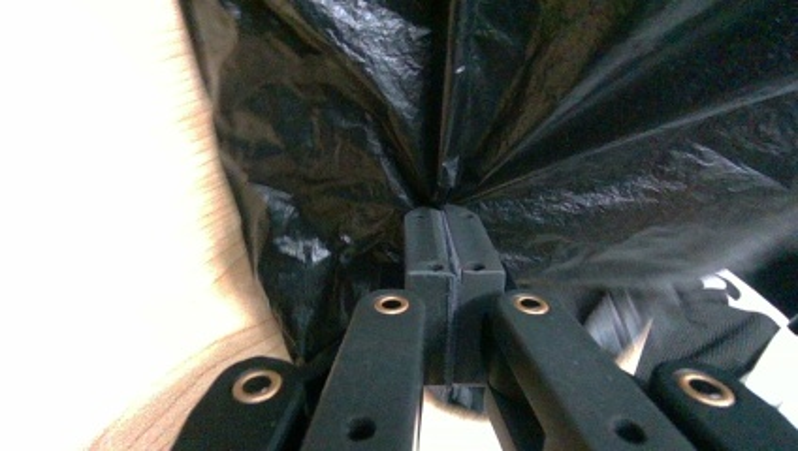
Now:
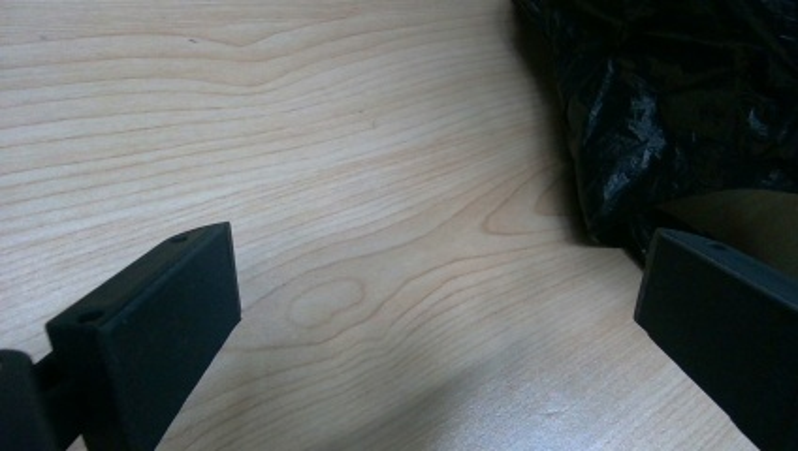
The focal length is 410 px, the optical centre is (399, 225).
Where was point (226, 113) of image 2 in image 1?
out of view
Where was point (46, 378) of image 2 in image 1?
on the gripper
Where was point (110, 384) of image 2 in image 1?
on the gripper
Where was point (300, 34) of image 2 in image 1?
out of view
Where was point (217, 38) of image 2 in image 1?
out of view
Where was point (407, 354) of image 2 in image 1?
out of view
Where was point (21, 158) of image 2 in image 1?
out of view
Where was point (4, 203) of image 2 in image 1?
out of view
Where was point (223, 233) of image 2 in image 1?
on the gripper
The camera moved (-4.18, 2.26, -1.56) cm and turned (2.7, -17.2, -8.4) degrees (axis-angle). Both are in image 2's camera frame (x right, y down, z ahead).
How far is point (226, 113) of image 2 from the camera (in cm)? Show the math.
In image 1: out of view, so can't triangulate
Depth: about 15.1 cm
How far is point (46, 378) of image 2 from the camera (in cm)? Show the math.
In image 1: it moves with the camera, so can't triangulate
Depth: about 5.3 cm
